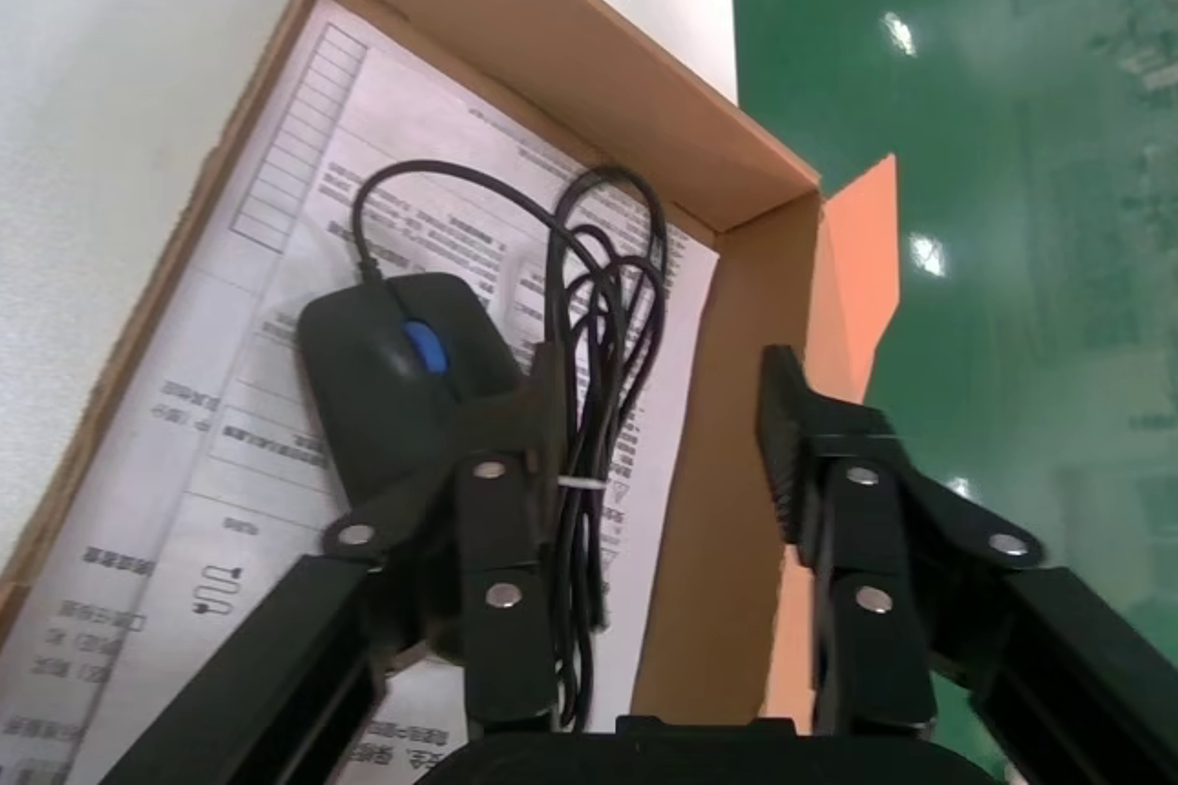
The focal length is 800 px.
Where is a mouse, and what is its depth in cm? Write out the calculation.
Pixel: (402, 347)
Endpoints: (316, 412), (494, 323)
Apparent size = √((494 − 316)² + (412 − 323)²) = 199 px
Physical size ≈ 5.3 cm
Distance from the camera = focal length × physical size / apparent size = 800 × 5.3 / 199 = 21.3 cm
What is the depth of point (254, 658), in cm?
9.2
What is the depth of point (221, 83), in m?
0.210
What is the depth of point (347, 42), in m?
0.232
